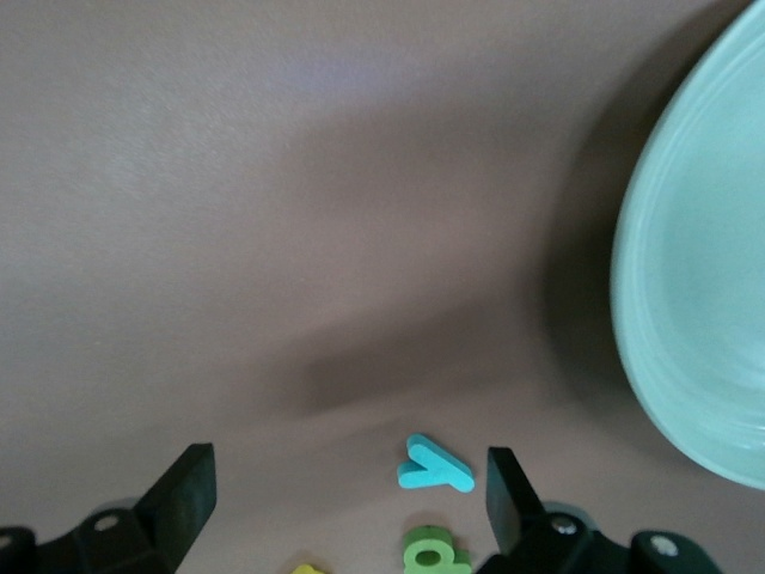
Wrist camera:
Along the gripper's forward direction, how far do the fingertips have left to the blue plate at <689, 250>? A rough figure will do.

approximately 1 cm

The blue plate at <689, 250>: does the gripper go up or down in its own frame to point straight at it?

up

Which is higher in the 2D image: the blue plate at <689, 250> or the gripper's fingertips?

the blue plate at <689, 250>

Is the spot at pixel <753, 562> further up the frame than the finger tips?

no

